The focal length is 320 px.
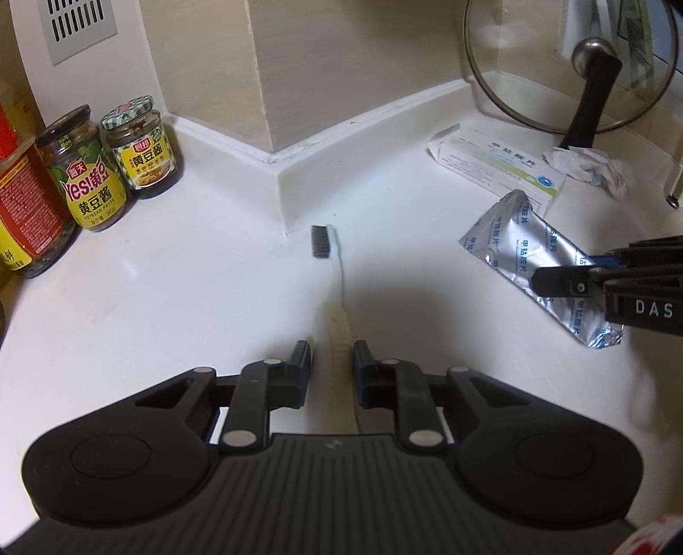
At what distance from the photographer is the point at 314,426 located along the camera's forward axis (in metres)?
0.141

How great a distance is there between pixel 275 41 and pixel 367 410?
21.3cm

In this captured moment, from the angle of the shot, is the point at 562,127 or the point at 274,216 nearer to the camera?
the point at 274,216

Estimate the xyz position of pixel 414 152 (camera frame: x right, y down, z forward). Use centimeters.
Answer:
(8.4, -12.0, 30.2)

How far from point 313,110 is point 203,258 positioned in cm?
13.6

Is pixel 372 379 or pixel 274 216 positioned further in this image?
pixel 274 216

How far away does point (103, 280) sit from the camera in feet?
0.725

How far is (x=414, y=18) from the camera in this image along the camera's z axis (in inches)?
8.62

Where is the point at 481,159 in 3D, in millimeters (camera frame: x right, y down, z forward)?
(138, -102, 258)

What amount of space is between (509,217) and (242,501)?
0.211 metres

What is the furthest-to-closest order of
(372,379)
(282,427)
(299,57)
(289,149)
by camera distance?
(289,149) > (299,57) > (282,427) > (372,379)

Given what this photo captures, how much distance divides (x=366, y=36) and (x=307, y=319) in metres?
0.215

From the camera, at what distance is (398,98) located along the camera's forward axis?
0.880 feet

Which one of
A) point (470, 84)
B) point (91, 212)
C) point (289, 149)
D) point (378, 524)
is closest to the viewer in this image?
point (378, 524)

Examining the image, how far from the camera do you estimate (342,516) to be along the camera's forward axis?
0.129 feet

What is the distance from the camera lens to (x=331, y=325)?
0.584 feet

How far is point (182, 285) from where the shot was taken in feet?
0.691

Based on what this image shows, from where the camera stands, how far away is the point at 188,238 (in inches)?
9.58

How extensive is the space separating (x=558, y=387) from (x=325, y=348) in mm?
142

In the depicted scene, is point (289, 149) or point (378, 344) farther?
point (289, 149)

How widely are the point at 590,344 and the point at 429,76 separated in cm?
29.5

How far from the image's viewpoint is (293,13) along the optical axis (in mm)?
149

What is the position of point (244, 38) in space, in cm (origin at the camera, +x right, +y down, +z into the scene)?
(-5.2, -13.8, 14.8)
